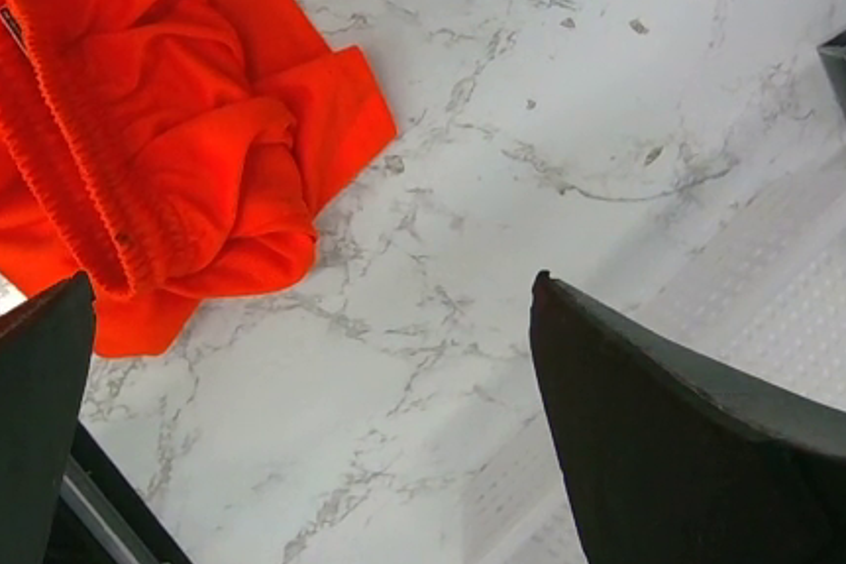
Seen through the back of a slide of this image, which side holds the fabric at (85, 75), left or right? Right.
With the gripper at the image centre, which of its sides is more likely to bump the white basket at (819, 295), right or left? Right.
